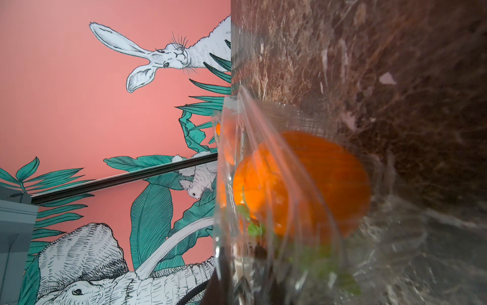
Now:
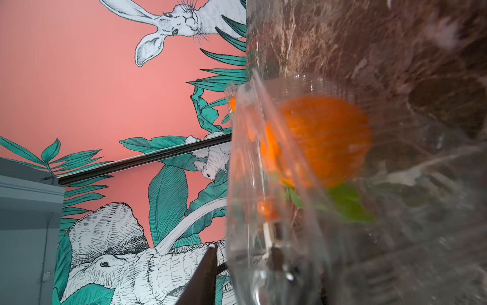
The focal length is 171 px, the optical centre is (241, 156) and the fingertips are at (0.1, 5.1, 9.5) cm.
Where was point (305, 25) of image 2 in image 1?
[274, 82]
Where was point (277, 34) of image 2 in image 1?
[255, 80]
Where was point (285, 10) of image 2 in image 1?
[260, 65]
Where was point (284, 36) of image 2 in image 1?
[260, 84]
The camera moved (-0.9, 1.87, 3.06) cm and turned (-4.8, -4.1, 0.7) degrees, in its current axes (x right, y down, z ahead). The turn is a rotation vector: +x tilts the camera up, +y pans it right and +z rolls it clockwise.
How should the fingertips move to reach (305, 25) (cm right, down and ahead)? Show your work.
In image 1: (274, 82)
Lens distortion: small
With the camera's turn undone = (274, 82) rotated by (4.8, 4.1, -0.7) degrees = (288, 62)
Parallax in y = 62 − 25 = 37 px
Pixels from centre = 62 − 156 = -94 px
Depth = (focal length × move down − pixels from centre × move ahead) ÷ parallax = (171 × 1.87 − (-94) × 3.06) ÷ 37 = (319.77 − (-287.64)) ÷ 37 = 607.41 ÷ 37 = 16.4 cm
Right of the camera ≈ 6.2 cm
Down from the camera ≈ -11.8 cm
From the fingertips = (right, down, depth) − fingertips = (6.2, -11.8, 16.4) − (0.1, 5.1, 9.5) = (6.1, -16.9, 6.9) cm
If I closed now, would that point be between the fingertips? no
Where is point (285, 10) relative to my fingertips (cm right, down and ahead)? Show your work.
In image 1: (260, 65)
Lens distortion: small
With the camera's turn undone = (260, 65) rotated by (4.8, 4.1, -0.7) degrees = (273, 44)
Parallax in y = 44 − 10 = 34 px
Pixels from centre = 44 − 156 = -112 px
Depth = (focal length × move down − pixels from centre × move ahead) ÷ parallax = (171 × 1.87 − (-112) × 3.06) ÷ 34 = (319.77 − (-342.72)) ÷ 34 = 662.49 ÷ 34 = 19.5 cm
Right of the camera ≈ 5.1 cm
Down from the camera ≈ -15.6 cm
From the fingertips = (right, down, depth) − fingertips = (5.1, -15.6, 19.5) − (0.1, 5.1, 9.5) = (5.0, -20.7, 10.0) cm
If I closed now, would that point be between the fingertips? no
